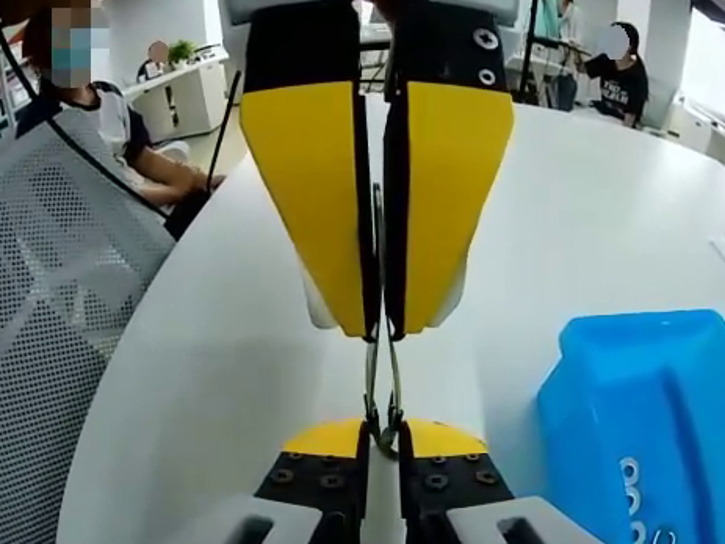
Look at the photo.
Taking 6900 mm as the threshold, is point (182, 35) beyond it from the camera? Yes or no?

No

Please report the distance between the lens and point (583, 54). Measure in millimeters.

Around 1191 mm

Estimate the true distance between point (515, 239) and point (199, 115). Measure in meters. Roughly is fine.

Around 3.35 m

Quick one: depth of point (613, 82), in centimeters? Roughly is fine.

Around 129 cm

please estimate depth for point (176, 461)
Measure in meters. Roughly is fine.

Around 0.12 m

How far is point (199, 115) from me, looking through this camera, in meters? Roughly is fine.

Around 2.69 m

